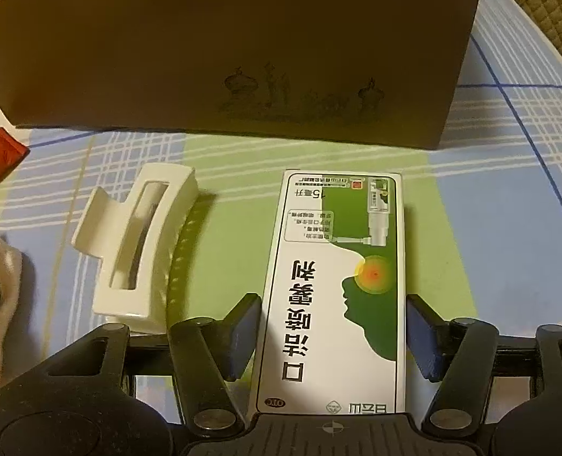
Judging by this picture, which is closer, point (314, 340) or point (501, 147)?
point (314, 340)

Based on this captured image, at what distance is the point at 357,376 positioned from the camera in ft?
0.39

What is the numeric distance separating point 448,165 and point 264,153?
0.352 feet

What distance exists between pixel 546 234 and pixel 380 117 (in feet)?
0.37

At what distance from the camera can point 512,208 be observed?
19.4 centimetres

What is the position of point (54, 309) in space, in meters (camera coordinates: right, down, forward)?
(-0.128, 0.046, 0.197)

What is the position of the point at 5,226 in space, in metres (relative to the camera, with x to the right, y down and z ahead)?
(-0.193, 0.001, 0.233)

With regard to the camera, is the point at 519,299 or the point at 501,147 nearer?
the point at 519,299

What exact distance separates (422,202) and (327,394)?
12.6 cm

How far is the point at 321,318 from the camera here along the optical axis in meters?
0.13

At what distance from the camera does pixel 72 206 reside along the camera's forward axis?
233mm

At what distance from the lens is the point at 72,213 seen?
0.23 metres

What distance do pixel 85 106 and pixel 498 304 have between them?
276 millimetres

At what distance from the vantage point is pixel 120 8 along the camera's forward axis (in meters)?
0.17

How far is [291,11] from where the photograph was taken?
6.30 inches

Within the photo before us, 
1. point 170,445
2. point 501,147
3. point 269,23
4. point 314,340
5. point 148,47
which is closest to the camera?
point 170,445

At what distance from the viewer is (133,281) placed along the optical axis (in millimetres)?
175
